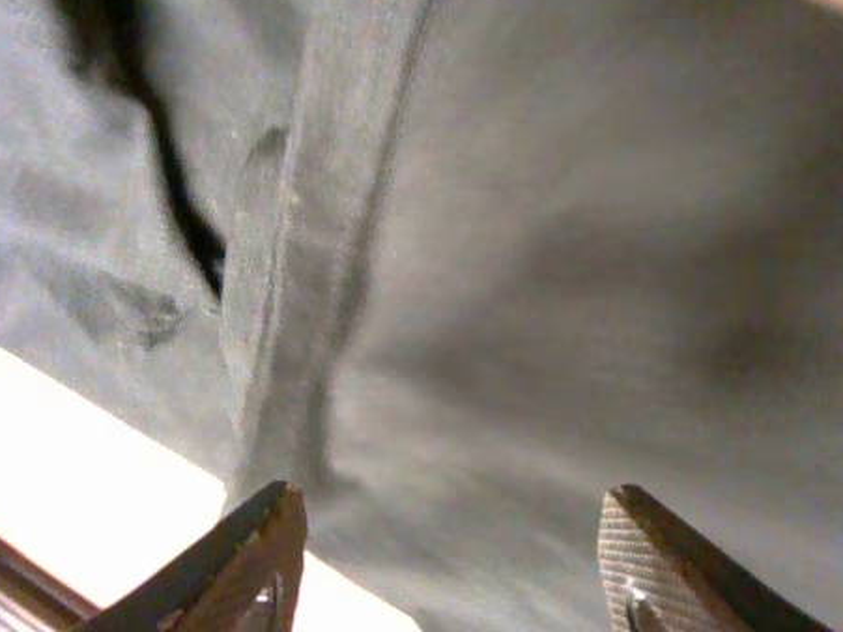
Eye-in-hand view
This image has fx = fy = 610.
How much should the hand move in the plane normal to the approach direction to point right at the dark fabric located at (690, 292)? Roughly is fine.
right by 2 in, up by 1 in

How much more must the gripper move forward for its fingers to be level with the dark fabric located at (690, 292)? Roughly is fine.
~2 in

